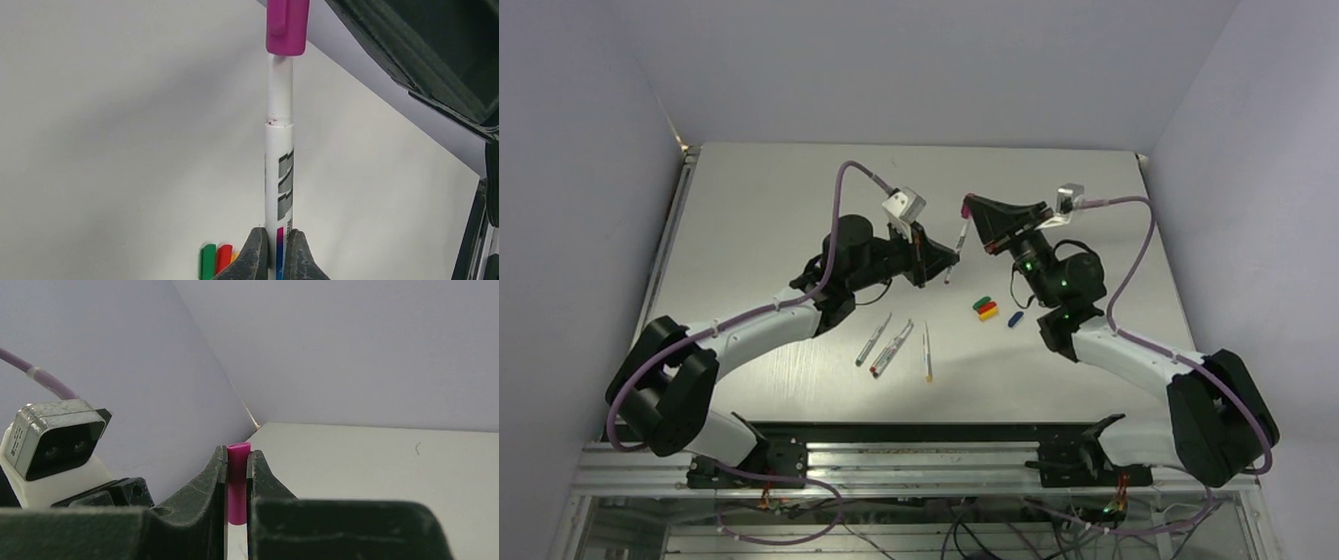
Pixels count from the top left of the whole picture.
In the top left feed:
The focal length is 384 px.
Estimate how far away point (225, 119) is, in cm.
47.4
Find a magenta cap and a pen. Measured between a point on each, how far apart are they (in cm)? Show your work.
Magenta cap: pixel (288, 2), depth ≈ 9.6 cm
Pen: pixel (278, 168), depth ≈ 13.2 cm
Offset across the image ≈ 4.0 cm
Depth offset = 13.2 − 9.6 = 3.6 cm
Distance = √(offset across the image² + depth offset²) = √(4.0² + 3.6²) = 5.4 cm
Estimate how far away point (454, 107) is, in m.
0.124
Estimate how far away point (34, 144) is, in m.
0.359
